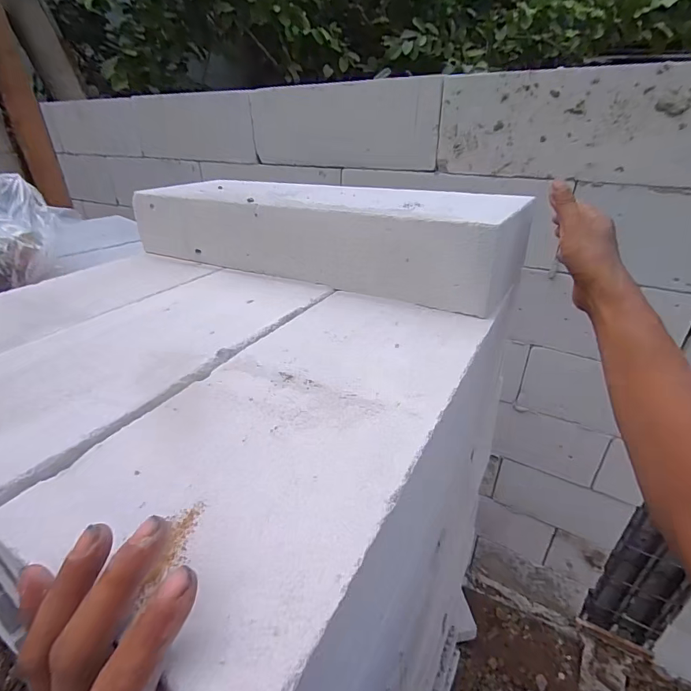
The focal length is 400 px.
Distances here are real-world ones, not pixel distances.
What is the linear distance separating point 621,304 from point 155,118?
62.47 inches

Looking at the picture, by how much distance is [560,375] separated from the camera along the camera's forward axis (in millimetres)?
1030

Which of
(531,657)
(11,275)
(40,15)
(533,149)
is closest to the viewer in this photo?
(11,275)

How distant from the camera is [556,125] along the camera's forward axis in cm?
80.6

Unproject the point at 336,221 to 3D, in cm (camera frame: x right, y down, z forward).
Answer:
(-1.1, -14.6, 47.7)

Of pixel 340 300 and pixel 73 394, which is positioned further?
pixel 340 300

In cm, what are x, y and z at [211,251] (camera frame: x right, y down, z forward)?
(-20.5, -14.4, 61.5)

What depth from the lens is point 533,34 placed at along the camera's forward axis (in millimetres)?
2132

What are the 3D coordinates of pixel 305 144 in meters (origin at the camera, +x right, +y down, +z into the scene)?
(-0.113, -0.567, 1.148)

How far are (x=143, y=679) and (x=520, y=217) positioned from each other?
0.484 m

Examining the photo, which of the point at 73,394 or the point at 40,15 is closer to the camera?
the point at 73,394

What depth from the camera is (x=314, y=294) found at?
1.644ft

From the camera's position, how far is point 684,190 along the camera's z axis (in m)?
0.743

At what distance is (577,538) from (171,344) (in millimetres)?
1330

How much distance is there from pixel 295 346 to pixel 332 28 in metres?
2.394

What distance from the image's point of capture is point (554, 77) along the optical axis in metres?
0.769

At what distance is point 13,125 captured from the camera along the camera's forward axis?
1.800 meters

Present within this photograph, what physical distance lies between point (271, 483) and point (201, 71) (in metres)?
2.537

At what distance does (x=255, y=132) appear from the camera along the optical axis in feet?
3.961

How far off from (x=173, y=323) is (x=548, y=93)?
0.821 m

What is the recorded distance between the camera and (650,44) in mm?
2038

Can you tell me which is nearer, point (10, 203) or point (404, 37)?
point (10, 203)

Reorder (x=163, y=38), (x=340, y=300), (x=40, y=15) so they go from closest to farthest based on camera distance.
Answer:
(x=340, y=300)
(x=40, y=15)
(x=163, y=38)
